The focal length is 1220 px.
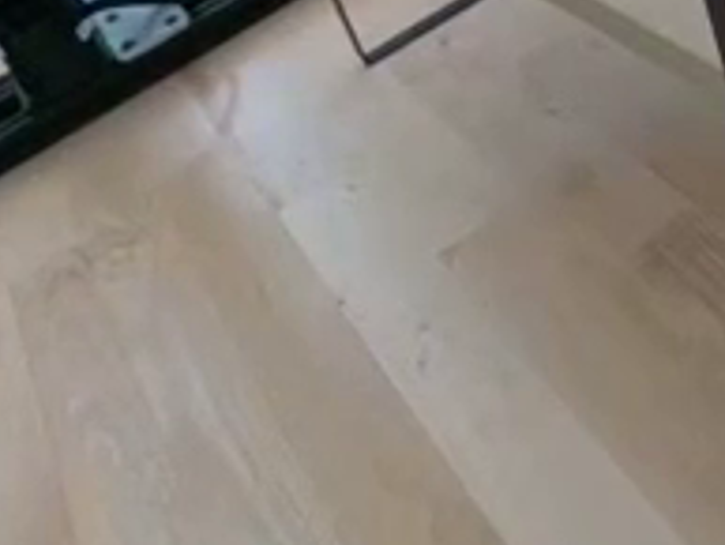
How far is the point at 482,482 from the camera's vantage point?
1.406ft

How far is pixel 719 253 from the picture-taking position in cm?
46.9

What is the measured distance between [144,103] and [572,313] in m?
0.394

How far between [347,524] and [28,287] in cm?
30.0

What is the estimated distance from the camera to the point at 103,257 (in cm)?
66.0

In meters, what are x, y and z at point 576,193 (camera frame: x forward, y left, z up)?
(0.533, -0.094, 0.033)

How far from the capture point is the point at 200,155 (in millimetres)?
700

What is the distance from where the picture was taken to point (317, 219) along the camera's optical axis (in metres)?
0.601

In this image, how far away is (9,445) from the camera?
565mm

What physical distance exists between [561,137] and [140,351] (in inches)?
8.67

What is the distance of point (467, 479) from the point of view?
1.418 ft

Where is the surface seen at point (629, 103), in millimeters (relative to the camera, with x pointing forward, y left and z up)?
(566, -124, 77)

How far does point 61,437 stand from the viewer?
0.553 metres

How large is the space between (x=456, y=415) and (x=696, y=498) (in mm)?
105

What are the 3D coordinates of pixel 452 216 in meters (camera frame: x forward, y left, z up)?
(0.557, -0.042, 0.024)

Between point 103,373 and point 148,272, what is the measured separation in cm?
7.1

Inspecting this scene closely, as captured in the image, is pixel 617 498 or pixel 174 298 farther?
pixel 174 298

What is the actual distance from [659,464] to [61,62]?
512mm

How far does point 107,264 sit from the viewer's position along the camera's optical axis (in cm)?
65.2
